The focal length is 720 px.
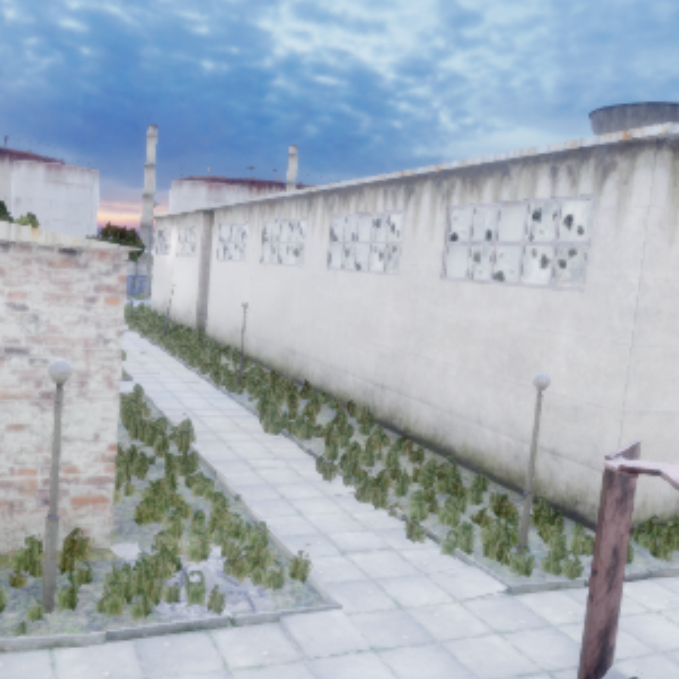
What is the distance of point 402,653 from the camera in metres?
9.68

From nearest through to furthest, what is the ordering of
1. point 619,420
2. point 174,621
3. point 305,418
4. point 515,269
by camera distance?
point 174,621 → point 619,420 → point 305,418 → point 515,269

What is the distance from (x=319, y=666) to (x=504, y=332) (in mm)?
10972

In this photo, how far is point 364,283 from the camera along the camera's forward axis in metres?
25.2

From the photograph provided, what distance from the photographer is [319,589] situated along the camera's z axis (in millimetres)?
11086

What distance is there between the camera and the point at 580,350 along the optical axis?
1591cm

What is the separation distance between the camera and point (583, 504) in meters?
15.7

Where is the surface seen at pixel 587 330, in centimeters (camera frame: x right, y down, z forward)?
(522, -19, 1576)

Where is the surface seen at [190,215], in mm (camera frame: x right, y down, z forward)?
(-10344, -8502, 48851)

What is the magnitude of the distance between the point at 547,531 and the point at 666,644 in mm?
3659

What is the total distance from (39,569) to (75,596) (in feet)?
4.08

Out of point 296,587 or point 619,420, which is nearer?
point 296,587

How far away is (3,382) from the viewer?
1093 centimetres

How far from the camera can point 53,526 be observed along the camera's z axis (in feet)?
31.2

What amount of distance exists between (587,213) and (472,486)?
1177cm

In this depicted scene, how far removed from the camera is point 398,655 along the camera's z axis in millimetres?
9612

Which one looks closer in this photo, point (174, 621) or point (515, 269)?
point (174, 621)

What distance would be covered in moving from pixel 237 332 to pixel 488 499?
919 inches

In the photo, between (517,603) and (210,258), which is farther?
(210,258)

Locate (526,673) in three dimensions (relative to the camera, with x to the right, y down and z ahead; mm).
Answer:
(2381, 4310, 9535)

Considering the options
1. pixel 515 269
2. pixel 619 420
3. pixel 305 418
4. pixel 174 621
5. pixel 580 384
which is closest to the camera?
pixel 174 621

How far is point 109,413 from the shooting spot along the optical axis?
38.4ft

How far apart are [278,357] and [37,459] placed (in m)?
21.3
